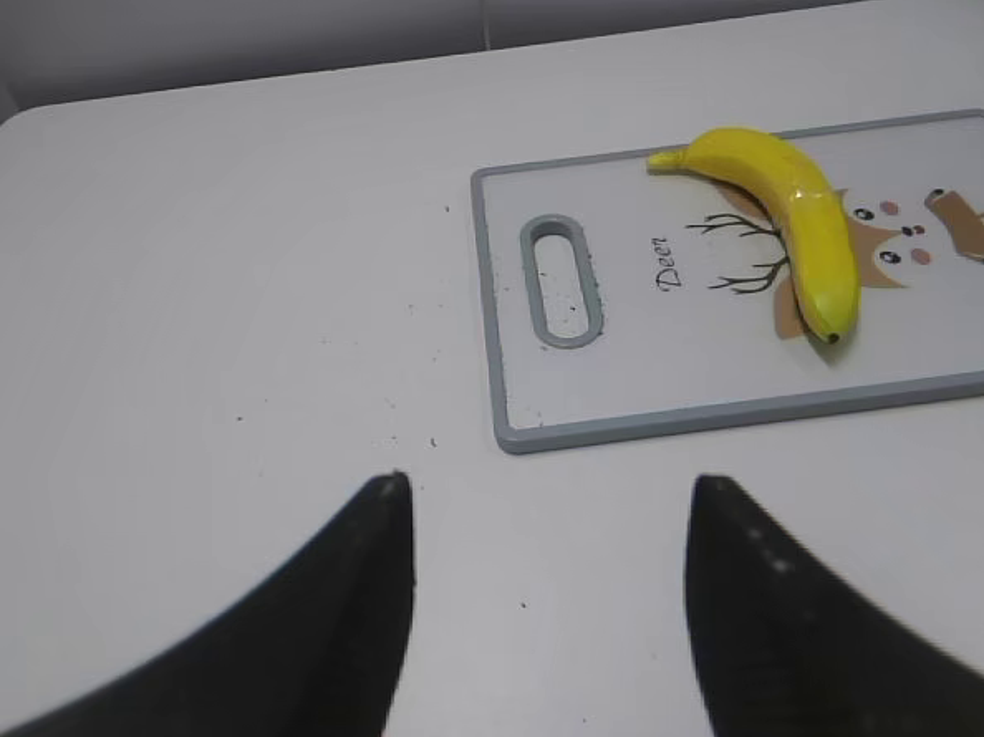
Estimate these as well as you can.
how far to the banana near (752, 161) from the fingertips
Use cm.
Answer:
42.9 centimetres
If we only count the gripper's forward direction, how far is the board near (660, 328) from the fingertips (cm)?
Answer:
32.8 centimetres
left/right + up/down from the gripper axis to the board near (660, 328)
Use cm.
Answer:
6.6 centimetres to the right, 9.2 centimetres down
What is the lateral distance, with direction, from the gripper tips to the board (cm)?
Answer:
6.6 centimetres to the right
